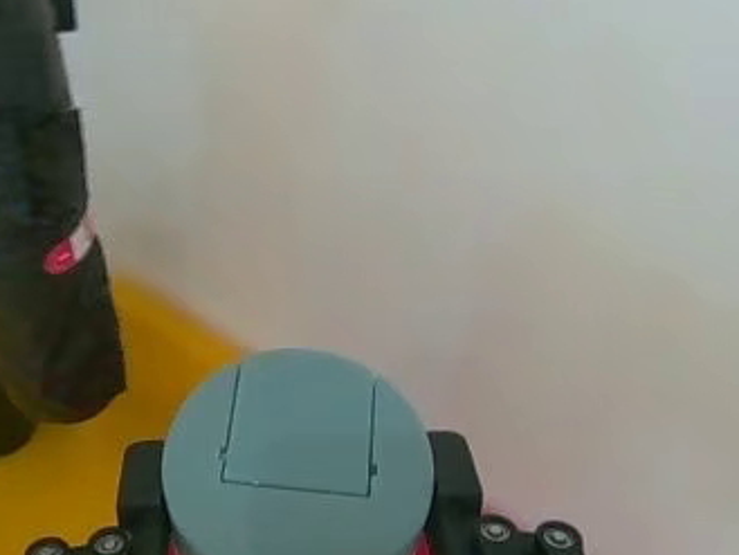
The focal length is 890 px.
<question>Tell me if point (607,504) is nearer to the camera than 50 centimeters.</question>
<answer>Yes.</answer>
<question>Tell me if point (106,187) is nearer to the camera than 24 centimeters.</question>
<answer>No.</answer>
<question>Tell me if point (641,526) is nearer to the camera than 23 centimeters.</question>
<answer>No.</answer>
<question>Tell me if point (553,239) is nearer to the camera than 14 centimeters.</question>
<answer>No.</answer>
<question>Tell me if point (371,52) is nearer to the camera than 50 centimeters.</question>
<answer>Yes.</answer>
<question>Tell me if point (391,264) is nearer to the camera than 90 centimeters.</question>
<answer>Yes.</answer>
